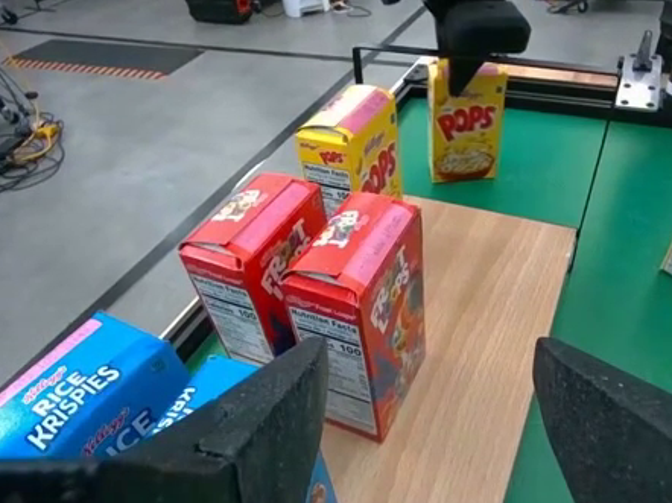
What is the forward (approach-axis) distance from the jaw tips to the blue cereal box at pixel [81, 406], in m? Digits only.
0.050
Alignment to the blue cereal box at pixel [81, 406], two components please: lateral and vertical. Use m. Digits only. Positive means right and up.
(-0.119, -0.049)
